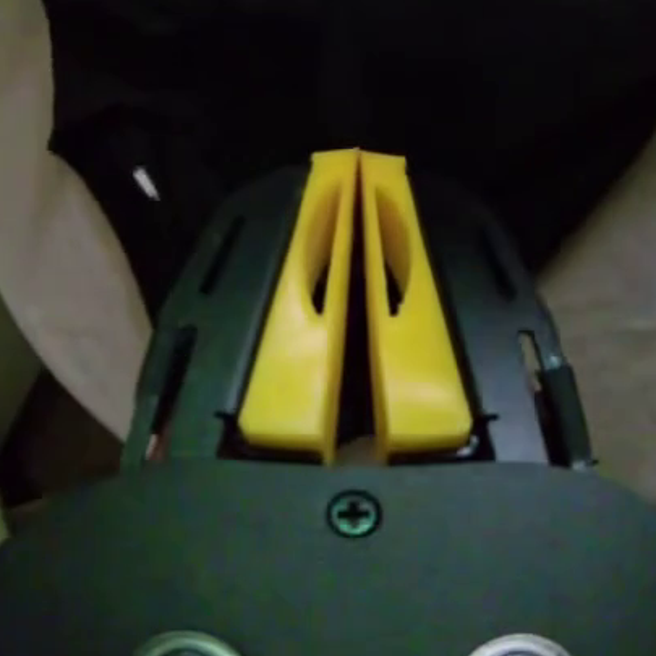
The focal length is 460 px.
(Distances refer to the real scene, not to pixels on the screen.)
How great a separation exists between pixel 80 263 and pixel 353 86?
220 mm

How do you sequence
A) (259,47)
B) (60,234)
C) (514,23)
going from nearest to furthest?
(514,23), (259,47), (60,234)

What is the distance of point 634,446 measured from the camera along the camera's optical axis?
0.183 meters

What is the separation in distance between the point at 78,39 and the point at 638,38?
358 millimetres

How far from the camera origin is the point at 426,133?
187 mm

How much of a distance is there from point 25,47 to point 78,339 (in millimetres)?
267

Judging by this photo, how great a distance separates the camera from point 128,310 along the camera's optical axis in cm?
27.4

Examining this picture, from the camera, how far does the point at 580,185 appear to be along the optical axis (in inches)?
6.62

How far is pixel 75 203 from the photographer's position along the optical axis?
0.285m

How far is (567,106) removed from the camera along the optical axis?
0.160 metres

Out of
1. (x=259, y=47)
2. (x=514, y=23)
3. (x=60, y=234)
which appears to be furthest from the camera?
(x=60, y=234)

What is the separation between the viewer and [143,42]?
0.759 ft

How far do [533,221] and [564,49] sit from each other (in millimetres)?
80

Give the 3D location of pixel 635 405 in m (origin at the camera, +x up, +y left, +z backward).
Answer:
(-0.045, -0.134, -0.181)

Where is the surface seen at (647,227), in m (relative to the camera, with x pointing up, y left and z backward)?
(0.034, -0.140, -0.166)

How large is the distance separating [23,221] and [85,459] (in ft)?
4.321

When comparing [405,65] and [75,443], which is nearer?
[405,65]

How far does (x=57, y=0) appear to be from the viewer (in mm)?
255

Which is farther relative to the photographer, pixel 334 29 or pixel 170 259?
pixel 170 259

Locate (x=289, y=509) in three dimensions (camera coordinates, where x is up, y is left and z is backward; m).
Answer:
(-0.023, 0.005, -0.057)

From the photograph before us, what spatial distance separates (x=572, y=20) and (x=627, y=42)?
0.028 m

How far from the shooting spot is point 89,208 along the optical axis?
0.280 meters

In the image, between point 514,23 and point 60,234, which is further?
point 60,234
